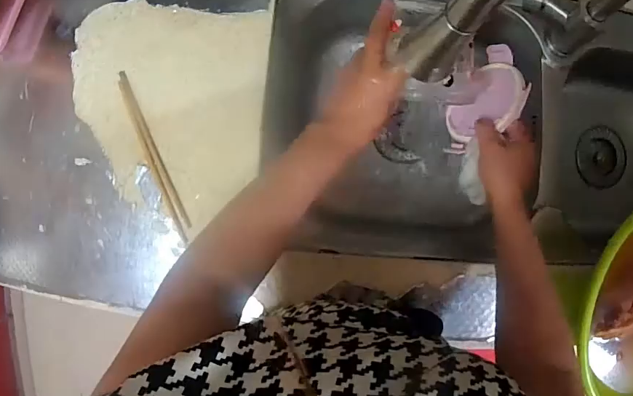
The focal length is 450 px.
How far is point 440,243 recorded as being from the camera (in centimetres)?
70.0

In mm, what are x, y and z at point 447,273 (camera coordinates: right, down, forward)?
(162, 95, 537)

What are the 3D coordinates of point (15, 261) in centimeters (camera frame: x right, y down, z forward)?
(-48.9, 10.6, 60.4)

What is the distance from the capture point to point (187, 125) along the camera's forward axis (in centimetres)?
56.2

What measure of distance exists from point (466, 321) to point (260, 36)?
1.478ft

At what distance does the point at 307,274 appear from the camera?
54.3cm

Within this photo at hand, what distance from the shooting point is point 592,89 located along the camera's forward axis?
740 millimetres

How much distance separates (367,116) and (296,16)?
0.748 feet

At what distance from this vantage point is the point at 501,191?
453 millimetres

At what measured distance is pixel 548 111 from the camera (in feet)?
1.85

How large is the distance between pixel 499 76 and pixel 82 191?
1.945 feet

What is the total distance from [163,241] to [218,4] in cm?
32.4

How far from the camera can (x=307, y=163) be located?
402 millimetres

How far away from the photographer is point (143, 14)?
566mm

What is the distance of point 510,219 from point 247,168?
32.1 centimetres

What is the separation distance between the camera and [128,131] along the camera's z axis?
1.876ft

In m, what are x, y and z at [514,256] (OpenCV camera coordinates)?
(0.201, 0.060, 0.424)
